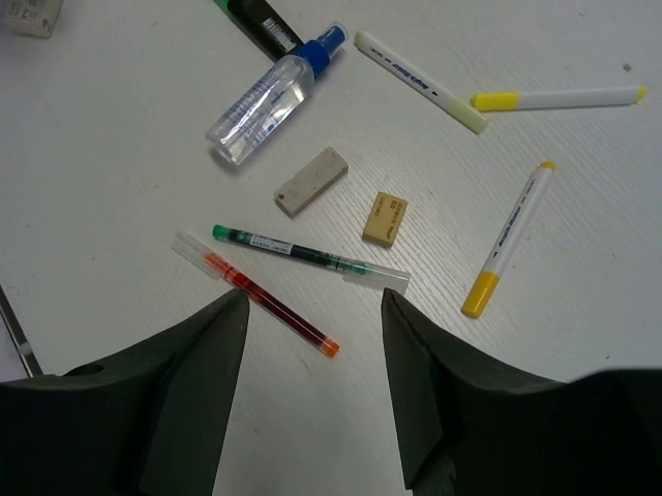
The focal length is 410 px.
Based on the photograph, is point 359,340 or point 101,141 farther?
point 101,141

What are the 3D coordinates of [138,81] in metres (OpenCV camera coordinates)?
(-0.156, -0.140, 0.324)

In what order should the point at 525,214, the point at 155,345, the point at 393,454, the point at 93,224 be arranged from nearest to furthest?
1. the point at 155,345
2. the point at 393,454
3. the point at 525,214
4. the point at 93,224

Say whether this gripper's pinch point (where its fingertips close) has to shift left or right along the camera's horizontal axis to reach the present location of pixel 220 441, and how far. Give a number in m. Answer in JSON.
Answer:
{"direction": "left", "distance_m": 0.026}

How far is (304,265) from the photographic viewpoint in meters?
0.285

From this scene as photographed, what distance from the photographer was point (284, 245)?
11.15 inches

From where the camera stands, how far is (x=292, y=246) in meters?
0.282

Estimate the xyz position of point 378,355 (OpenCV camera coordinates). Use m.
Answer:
(0.031, 0.068, 0.270)

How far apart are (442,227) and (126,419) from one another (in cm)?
25.3

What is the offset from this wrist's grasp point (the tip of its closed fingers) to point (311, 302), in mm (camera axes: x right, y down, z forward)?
(-7, 17, 131)

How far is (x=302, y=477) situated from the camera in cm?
25.8

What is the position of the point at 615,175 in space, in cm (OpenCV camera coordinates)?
(20.4, -5.7, 28.7)

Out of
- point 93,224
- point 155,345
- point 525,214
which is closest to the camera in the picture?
point 155,345

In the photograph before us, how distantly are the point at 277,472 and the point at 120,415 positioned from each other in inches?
9.07

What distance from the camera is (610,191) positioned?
0.933 ft

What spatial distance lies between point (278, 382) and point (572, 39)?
338mm

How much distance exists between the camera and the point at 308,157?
302 millimetres

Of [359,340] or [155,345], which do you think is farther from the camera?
[359,340]

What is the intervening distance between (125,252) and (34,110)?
0.490ft

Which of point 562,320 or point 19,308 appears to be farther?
point 19,308

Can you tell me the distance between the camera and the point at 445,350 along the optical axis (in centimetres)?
9.0

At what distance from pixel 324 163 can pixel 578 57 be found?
8.40 inches

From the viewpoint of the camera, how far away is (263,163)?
303 millimetres

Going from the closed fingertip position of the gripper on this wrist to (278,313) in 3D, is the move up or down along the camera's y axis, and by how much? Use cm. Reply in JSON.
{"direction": "down", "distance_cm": 2.4}

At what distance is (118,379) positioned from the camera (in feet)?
0.221

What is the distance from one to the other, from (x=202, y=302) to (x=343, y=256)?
10.5 centimetres

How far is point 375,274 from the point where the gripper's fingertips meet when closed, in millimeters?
133
